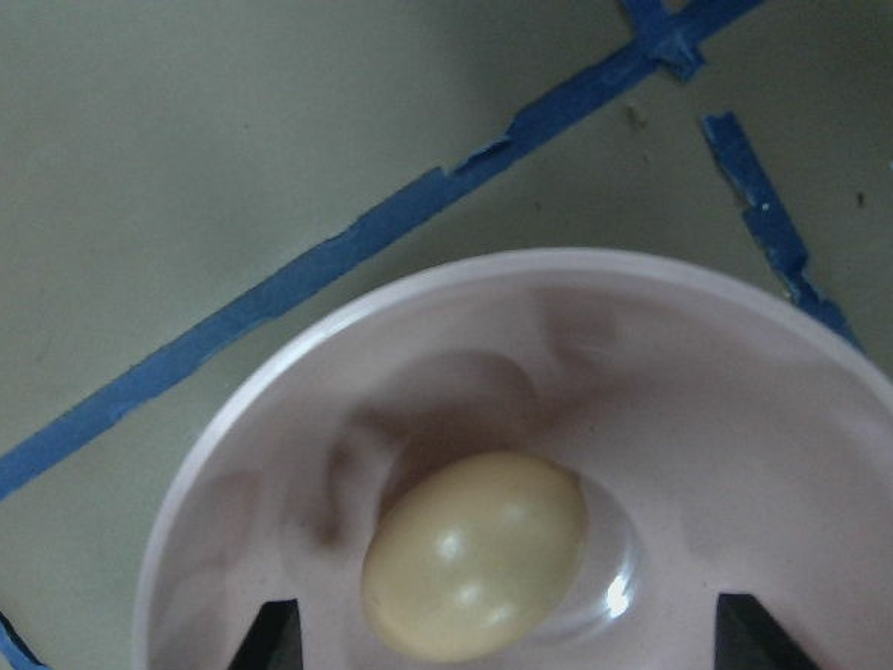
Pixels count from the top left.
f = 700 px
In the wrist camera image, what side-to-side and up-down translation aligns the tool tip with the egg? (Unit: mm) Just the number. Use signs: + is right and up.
(-7, 15)

